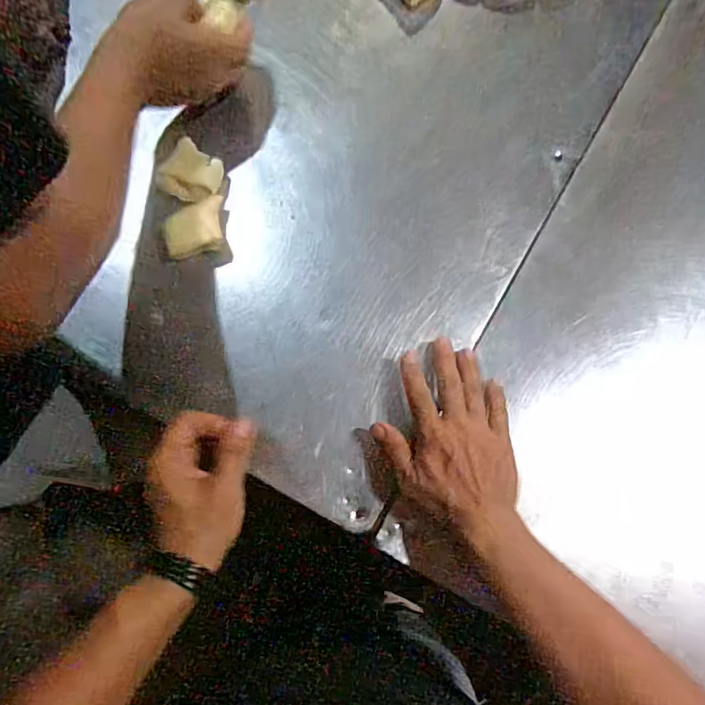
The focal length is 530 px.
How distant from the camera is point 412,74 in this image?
1.913 feet

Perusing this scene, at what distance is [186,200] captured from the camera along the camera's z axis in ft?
1.738

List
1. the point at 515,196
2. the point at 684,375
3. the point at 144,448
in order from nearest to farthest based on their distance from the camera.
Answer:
the point at 144,448 < the point at 684,375 < the point at 515,196

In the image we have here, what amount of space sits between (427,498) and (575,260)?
0.915ft

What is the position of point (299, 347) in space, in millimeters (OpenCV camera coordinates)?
(-50, -1, 503)

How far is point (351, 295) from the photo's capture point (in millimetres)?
519

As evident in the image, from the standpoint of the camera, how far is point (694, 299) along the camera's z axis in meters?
0.512

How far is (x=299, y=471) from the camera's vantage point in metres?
0.470

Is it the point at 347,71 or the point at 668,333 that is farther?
the point at 347,71

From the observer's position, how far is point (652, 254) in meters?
0.532

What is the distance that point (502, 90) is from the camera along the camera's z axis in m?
0.583

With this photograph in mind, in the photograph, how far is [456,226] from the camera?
54.0 cm

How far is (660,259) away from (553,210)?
0.110 metres

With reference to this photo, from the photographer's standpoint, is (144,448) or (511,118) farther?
(511,118)

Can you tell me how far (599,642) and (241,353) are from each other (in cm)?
36.9

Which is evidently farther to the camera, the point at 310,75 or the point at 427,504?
the point at 310,75

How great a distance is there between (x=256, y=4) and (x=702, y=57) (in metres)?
0.459

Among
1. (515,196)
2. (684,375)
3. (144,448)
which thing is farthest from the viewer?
(515,196)

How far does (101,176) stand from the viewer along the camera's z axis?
491 mm

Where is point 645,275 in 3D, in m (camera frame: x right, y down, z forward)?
(0.275, -0.067, 0.524)

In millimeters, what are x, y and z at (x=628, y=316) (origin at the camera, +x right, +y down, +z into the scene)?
(257, -29, 514)

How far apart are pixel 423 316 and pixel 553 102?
261mm

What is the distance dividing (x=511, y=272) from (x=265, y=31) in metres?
0.348
